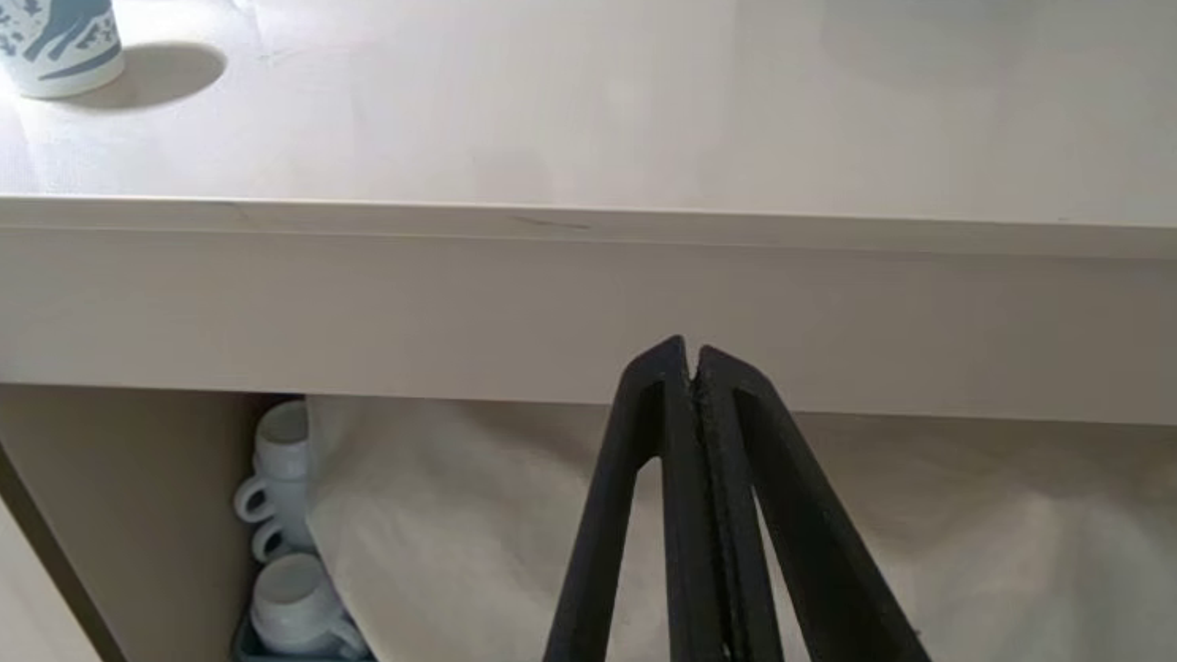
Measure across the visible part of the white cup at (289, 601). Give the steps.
Actual size ≈ 8.1 cm
Edges: (268, 562), (320, 655)
Size in pixels = √((320 − 268)² + (655 − 562)²) = 107 px
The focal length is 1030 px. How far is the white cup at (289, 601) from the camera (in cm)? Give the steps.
Depth = focal length × actual size / size in pixels = 1030 × 8.1 / 107 = 78.0 cm
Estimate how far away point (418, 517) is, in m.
0.714
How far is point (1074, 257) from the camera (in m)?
0.387
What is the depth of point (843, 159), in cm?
41.2
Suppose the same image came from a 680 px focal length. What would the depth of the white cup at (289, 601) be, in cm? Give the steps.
Depth = focal length × actual size / size in pixels = 680 × 8.1 / 107 = 51.5 cm
